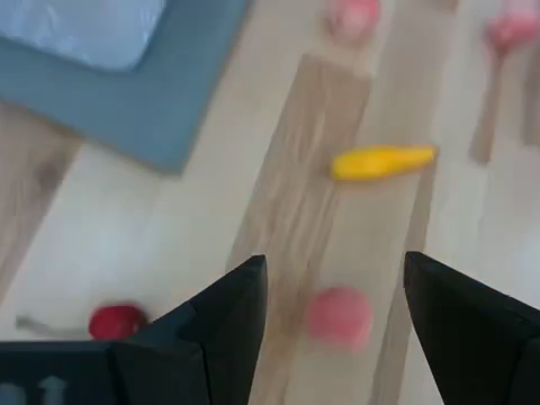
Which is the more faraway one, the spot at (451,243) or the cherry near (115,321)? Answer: spot at (451,243)
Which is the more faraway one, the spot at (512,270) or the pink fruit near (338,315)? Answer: spot at (512,270)
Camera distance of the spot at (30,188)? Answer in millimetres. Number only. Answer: 182
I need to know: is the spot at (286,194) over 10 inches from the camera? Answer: No.
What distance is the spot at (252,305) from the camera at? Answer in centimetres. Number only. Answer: 8.6
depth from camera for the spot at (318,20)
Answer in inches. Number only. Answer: 8.9
